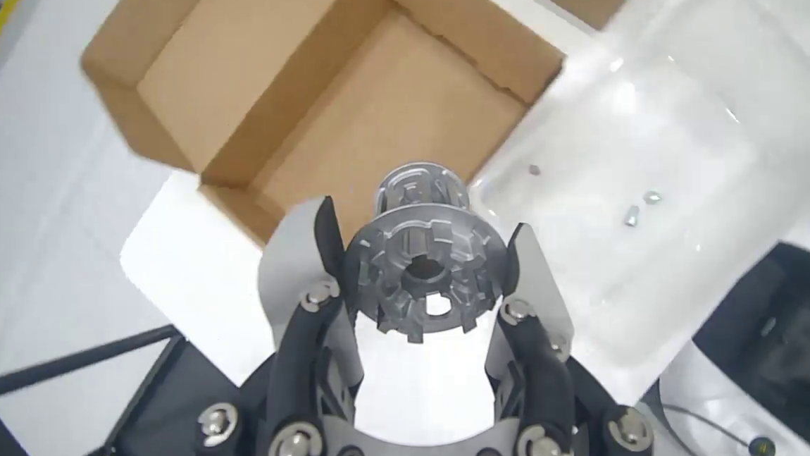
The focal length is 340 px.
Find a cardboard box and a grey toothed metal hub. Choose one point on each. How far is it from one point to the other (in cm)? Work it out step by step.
Cardboard box: pixel (207, 65), depth ≈ 40.6 cm
Grey toothed metal hub: pixel (423, 246), depth ≈ 11.7 cm
Offset in the image plane ≈ 32.6 cm
Depth offset = 40.6 − 11.7 = 28.9 cm
Distance = √(offset in the image plane² + depth offset²) = √(32.6² + 28.9²) = 43.6 cm
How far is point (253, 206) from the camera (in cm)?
38.6
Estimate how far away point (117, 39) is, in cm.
39.3
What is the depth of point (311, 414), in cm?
6.7
